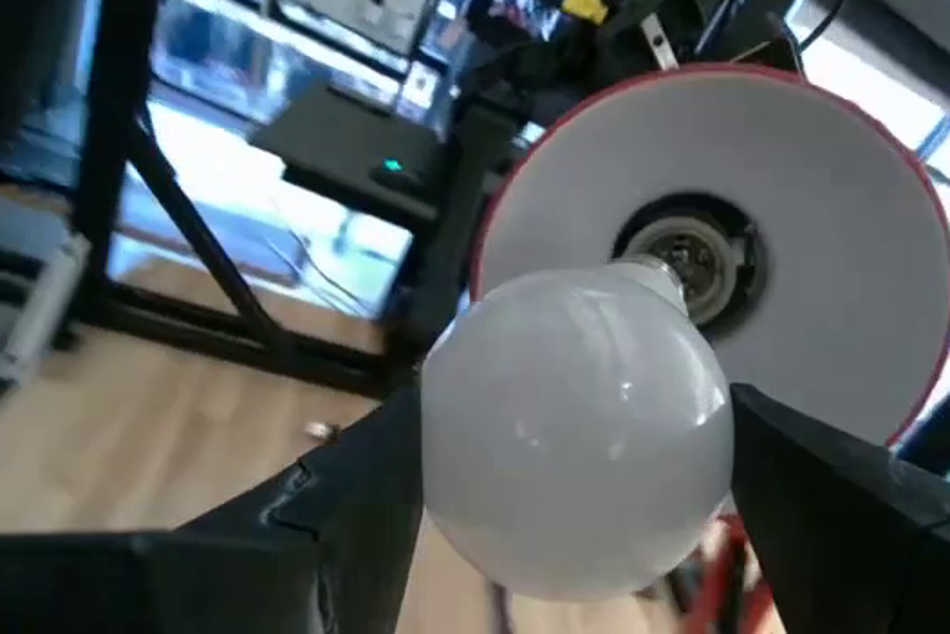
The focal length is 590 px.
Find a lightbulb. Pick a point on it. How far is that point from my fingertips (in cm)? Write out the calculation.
Where the fingertips would meet: pixel (580, 410), depth ≈ 10.9 cm
Lightbulb: pixel (578, 419), depth ≈ 9.5 cm
Forward = object depth − fingertip depth = 9.5 − 10.9 = -1.4 cm
Right of the fingertips ≈ -0.2 cm
Down from the fingertips ≈ -0.1 cm
Distance = √(forward² + right² + down²) = √((-1.4)² + (-0.2)² + (-0.1)²) = 1.4 cm
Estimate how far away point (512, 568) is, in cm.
10.0
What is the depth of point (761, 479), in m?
0.087
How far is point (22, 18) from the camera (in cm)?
198.7
